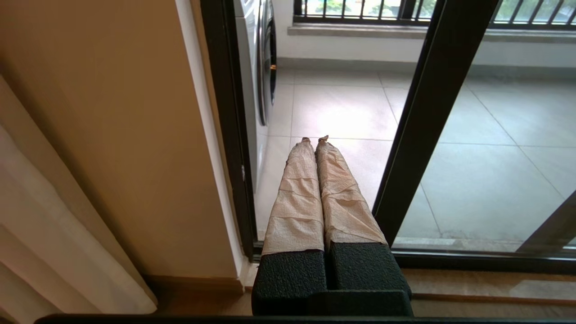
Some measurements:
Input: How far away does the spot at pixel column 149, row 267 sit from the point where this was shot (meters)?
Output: Roughly 1.078 m from the viewpoint.
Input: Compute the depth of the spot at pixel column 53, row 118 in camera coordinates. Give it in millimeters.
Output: Approximately 639 mm.
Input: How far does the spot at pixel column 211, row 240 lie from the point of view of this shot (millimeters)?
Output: 881 mm, roughly.
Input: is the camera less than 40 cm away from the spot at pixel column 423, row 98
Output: no
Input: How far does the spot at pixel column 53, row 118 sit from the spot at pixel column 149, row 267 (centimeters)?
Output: ~64.9 cm
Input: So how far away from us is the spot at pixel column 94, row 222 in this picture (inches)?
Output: It's roughly 31.7 in from the lens.
